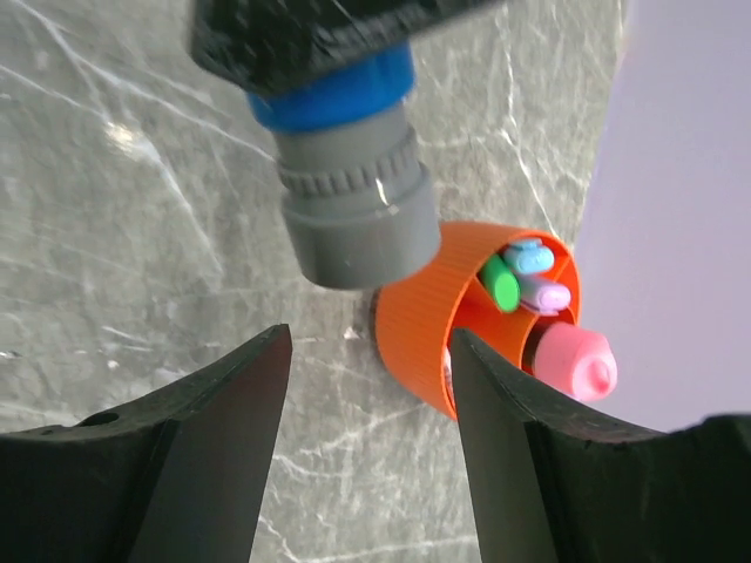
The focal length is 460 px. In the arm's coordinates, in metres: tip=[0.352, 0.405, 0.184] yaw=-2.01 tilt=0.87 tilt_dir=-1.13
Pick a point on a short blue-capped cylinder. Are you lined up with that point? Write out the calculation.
Short blue-capped cylinder: at (369, 87)
Spot straight below the gripper: (211, 256)
Offset right in the picture: about -0.038 m (measured in the arm's xy plane; from this camera angle, the point appears right of the landing spot)
Offset up in the picture: about 0.065 m
Picture right, in the arm's axes = (cos(yaw), sin(yaw)) = (cos(-2.01), sin(-2.01)) = (-0.425, -0.905)
Picture up, in the arm's axes = (-sin(yaw), cos(yaw)) = (0.905, -0.425)
Move = offset right * picture right + offset up * picture up = -0.038 * (-0.425, -0.905) + 0.065 * (0.905, -0.425) = (0.075, 0.007) m
New position = tip + move = (0.352, 0.405) + (0.075, 0.007) = (0.427, 0.412) m
Length of the move = sqrt(0.075^2 + 0.007^2) = 0.075 m
Lined up (within 0.02 m)? 0.075 >= 0.02, so no
